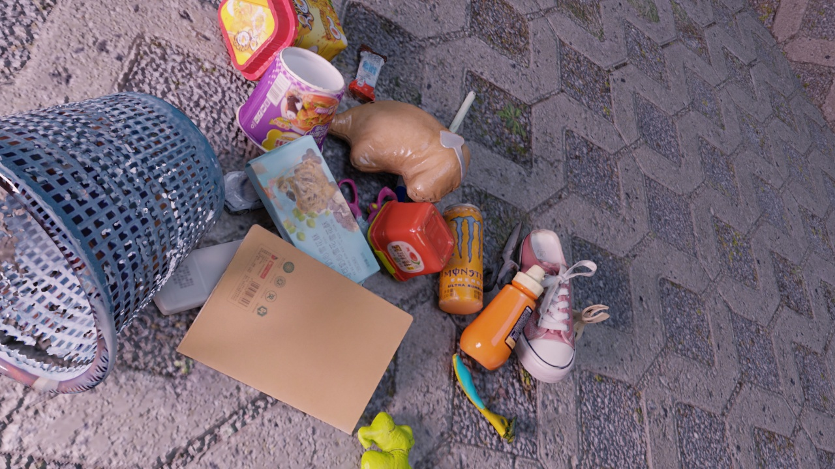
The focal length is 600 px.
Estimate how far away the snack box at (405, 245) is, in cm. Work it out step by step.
Endpoints: (368, 240), (454, 240)
Actual span ≈ 10.8 cm
Span in pixels = 454 − 368 = 86 px
Depth = focal length × actual span / span in pixels = 600 × 10.8 / 86 = 75.3 cm
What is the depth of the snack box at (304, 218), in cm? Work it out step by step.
Endpoints: (285, 144), (358, 283)
Actual span ≈ 17.5 cm
Span in pixels = √((358 − 285)² + (283 − 144)²) = 157 px
Depth = focal length × actual span / span in pixels = 600 × 17.5 / 157 = 66.9 cm
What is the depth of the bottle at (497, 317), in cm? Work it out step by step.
Endpoints: (543, 269), (474, 359)
Actual span ≈ 14.8 cm
Span in pixels = √((543 − 474)² + (359 − 269)²) = 113 px
Depth = focal length × actual span / span in pixels = 600 × 14.8 / 113 = 78.6 cm
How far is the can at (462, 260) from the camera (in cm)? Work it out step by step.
Endpoints: (461, 203), (461, 315)
Actual span ≈ 15.1 cm
Span in pixels = 315 − 203 = 112 px
Depth = focal length × actual span / span in pixels = 600 × 15.1 / 112 = 80.9 cm
